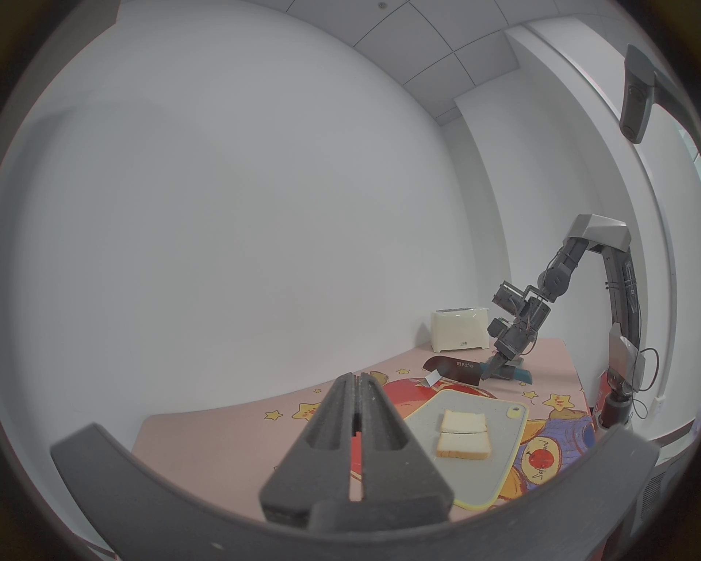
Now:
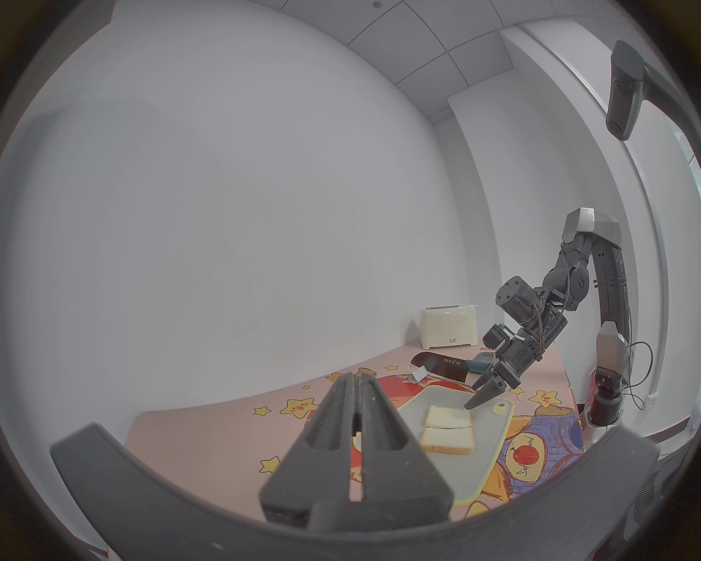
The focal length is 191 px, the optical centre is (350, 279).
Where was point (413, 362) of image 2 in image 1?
[425, 366]
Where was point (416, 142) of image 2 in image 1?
[424, 144]
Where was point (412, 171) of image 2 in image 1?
[421, 173]
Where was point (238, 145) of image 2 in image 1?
[248, 146]
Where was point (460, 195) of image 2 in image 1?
[469, 197]
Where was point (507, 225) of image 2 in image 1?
[516, 227]
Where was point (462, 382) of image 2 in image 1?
[476, 386]
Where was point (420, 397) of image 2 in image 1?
[434, 402]
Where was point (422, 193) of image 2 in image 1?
[432, 195]
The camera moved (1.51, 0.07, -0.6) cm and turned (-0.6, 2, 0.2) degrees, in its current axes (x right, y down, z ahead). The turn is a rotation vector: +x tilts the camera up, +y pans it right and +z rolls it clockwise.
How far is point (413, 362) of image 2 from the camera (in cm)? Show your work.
In image 1: (425, 366)
Lens distortion: too large to triangulate
Depth by eye: about 50.1 cm
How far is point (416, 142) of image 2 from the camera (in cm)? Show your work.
In image 1: (424, 144)
Lens distortion: too large to triangulate
Depth by eye: about 123.9 cm
